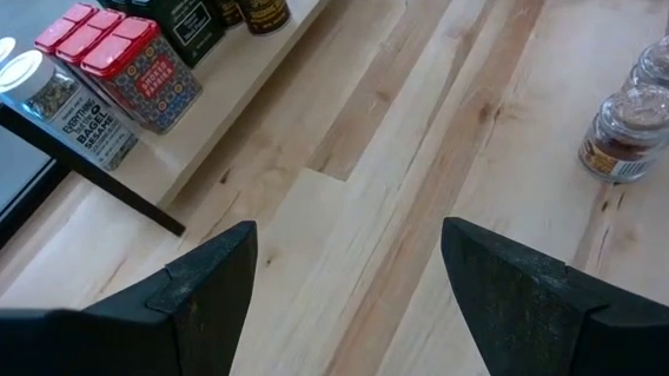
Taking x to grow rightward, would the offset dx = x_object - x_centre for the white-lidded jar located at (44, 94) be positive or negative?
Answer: negative
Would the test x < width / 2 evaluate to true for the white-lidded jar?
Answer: yes
